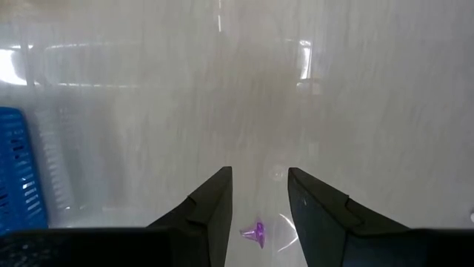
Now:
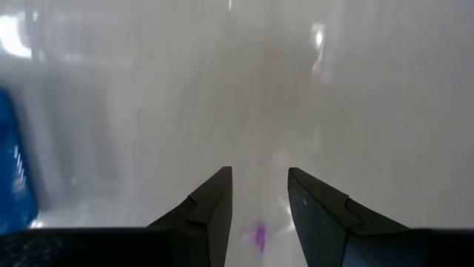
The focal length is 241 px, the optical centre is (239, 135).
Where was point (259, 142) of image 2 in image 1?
[256, 150]
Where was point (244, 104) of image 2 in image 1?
[242, 116]
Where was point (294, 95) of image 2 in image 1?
[286, 106]
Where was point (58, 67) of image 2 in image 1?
[69, 87]
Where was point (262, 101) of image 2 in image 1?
[258, 113]
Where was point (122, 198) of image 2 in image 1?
[130, 206]
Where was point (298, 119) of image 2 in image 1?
[290, 127]
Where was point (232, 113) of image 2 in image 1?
[231, 125]
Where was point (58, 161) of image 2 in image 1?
[69, 174]
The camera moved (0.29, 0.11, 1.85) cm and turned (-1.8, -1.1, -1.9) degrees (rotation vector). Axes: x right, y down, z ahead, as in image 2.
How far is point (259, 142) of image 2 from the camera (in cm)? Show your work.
In image 1: (256, 150)
Lens distortion: small
With the camera's turn undone = (256, 150) rotated by (1.8, 1.1, 1.9) degrees = (260, 143)
Shift in x = 260 − 259 = 1 px, too small to triangulate
Depth by eye ≈ 18.4 cm
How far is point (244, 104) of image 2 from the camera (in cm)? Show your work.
In image 1: (242, 116)
Lens distortion: small
With the camera's turn undone = (242, 116) rotated by (1.8, 1.1, 1.9) degrees = (247, 109)
Shift in y = 109 − 104 = 5 px, too small to triangulate
Depth by eye ≈ 17.8 cm
